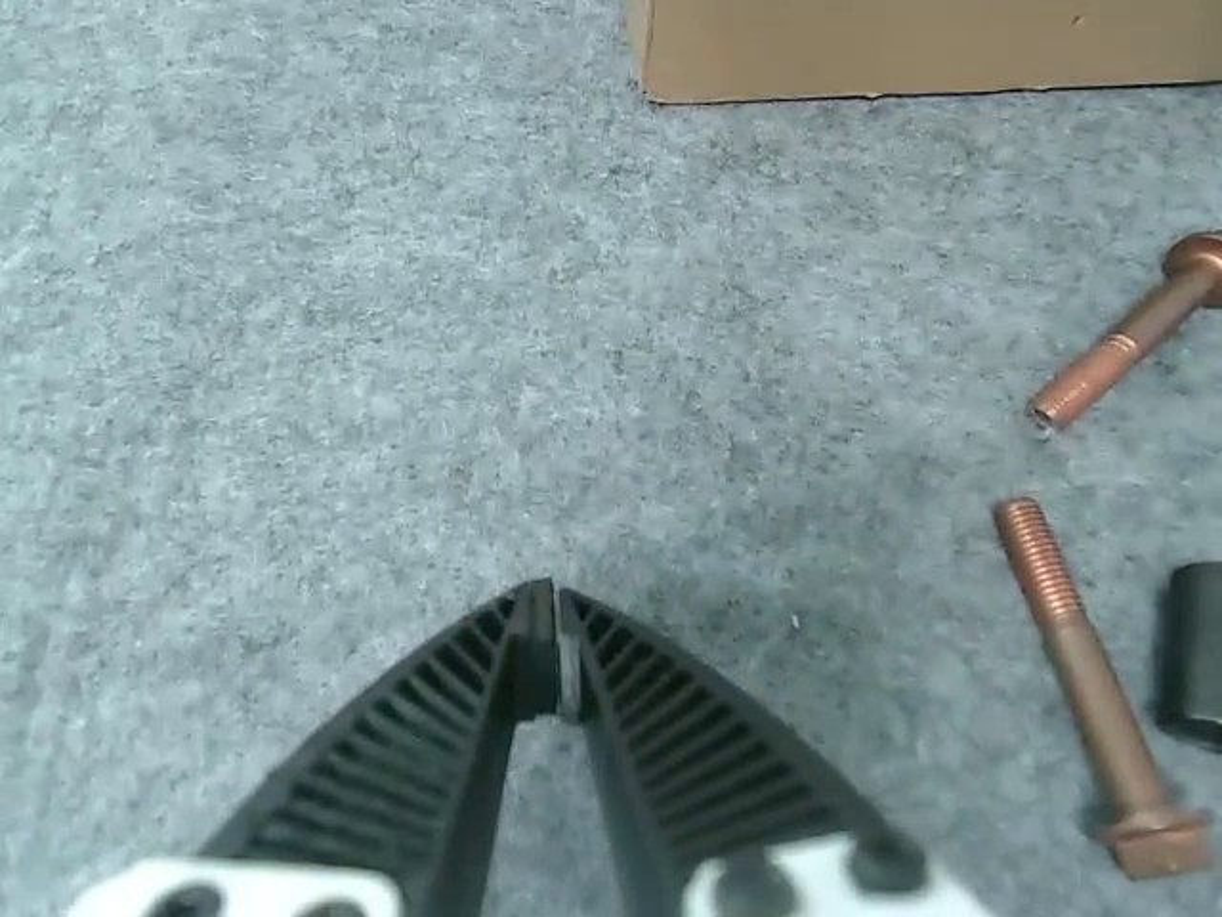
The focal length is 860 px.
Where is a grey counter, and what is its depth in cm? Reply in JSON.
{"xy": [289, 285], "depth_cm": 21.1}
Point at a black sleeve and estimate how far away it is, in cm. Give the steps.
Position in the image: (1196, 650)
Opposite edges: (1187, 564), (1187, 738)
Size in the image = 738 - 564 = 174 px
Actual size: about 3.5 cm
Depth = focal length * actual size / size in the image = 860 * 3.5 / 174 = 17.3 cm
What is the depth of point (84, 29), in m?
0.248
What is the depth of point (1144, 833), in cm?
15.1
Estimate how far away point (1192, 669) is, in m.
0.167
